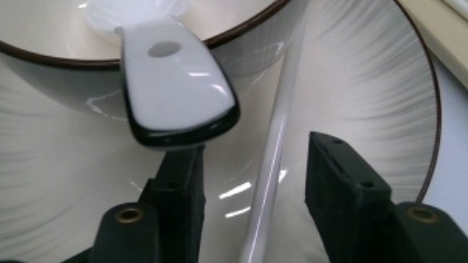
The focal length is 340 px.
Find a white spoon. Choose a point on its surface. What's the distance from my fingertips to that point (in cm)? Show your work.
Where the fingertips would meet: pixel (250, 163), depth ≈ 11.4 cm
White spoon: pixel (182, 102), depth ≈ 5.3 cm
Ahead = object depth − fingertip depth = 5.3 − 11.4 = -6.1 cm
Right of the fingertips ≈ -1.6 cm
Down from the fingertips ≈ -1.3 cm
Straight-line distance = √(ahead² + right² + down²) = √((-6.1)² + (-1.6)² + (-1.3)²) = 6.4 cm
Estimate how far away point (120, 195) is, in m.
0.132
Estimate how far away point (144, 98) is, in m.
0.055
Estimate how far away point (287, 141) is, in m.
0.139
